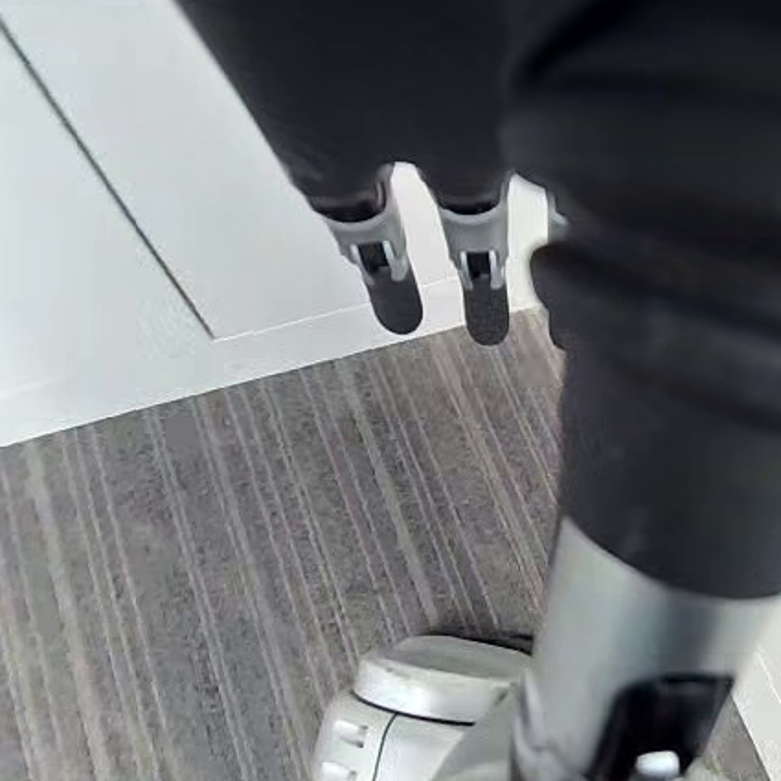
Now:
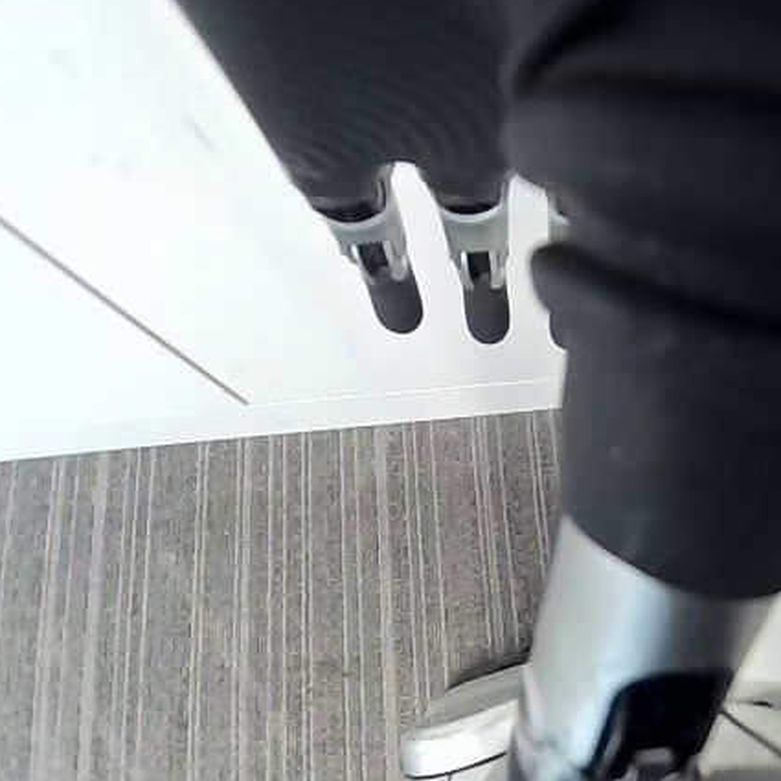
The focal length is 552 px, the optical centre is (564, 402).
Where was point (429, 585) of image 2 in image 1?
[434, 491]
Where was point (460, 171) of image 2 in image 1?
on the gripper
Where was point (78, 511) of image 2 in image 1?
[16, 509]
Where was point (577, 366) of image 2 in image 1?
on the gripper
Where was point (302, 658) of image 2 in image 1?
[326, 589]
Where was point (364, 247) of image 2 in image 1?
on the gripper
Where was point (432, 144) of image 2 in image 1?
on the gripper
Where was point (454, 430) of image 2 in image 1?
[414, 351]
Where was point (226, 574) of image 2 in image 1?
[217, 530]
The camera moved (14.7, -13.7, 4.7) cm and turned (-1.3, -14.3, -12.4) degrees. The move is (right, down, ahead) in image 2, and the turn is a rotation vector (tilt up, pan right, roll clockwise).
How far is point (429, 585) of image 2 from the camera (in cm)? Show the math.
In image 1: (434, 491)
Lens distortion: small
Without the rotation = (434, 491) rotated by (1.3, 14.3, 12.4) degrees = (559, 461)
Parallax in x = 559 − 429 = 130 px
Pixels from centre = 559 − 564 = -5 px
Depth = (focal length × move right − pixels from centre × move ahead) / parallax = (552 × 14.7 − (-5) × 4.7) / 130 = (8114.4 − (-23.5)) / 130 = 8137.9 / 130 = 62.6 cm
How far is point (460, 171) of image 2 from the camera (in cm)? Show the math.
In image 1: it moves with the camera, so can't triangulate
Depth by eye ≈ 10.6 cm
